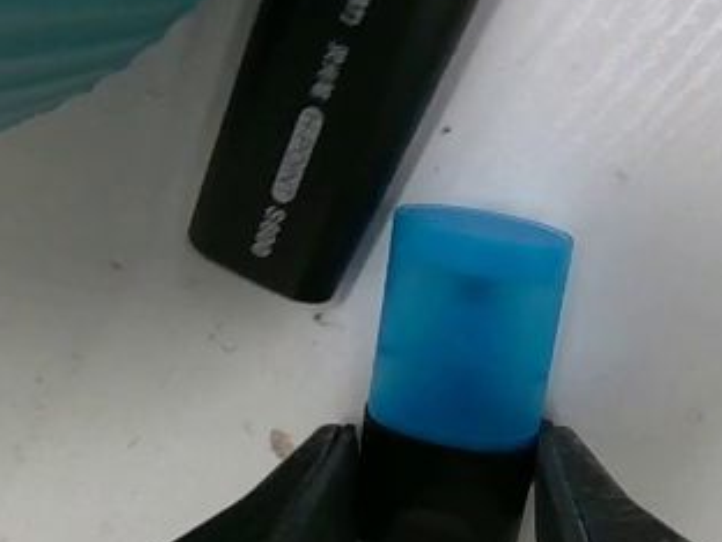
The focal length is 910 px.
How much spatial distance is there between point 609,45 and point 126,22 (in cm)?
6.6

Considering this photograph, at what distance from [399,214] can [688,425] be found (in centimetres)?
5.8

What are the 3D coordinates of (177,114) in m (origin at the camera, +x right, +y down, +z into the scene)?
(-0.027, -0.023, 0.144)

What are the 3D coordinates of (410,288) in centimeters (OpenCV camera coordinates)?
(0.7, 0.2, 12.3)

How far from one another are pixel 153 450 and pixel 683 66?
0.108 m

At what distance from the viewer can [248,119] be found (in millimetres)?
129

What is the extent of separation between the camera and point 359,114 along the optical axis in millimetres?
124

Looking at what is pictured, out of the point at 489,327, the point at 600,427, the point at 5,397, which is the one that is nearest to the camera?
the point at 489,327

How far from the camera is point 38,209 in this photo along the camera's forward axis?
15.3 centimetres

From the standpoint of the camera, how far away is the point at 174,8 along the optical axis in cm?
10.7

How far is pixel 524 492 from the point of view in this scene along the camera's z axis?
130 millimetres

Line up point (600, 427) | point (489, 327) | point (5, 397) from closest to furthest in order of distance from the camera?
point (489, 327)
point (600, 427)
point (5, 397)

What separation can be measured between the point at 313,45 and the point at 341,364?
0.172 feet

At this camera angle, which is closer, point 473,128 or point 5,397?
point 473,128

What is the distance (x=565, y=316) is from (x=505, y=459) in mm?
27

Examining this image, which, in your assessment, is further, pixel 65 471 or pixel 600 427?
pixel 65 471

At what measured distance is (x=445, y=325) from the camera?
122 millimetres

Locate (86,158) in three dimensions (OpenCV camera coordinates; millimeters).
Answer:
(-42, -17, 149)

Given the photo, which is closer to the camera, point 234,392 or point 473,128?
point 473,128

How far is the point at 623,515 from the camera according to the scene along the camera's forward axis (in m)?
0.096

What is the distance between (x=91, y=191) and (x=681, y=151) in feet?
0.299

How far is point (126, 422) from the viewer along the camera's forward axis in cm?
16.1

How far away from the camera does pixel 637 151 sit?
13.1 centimetres
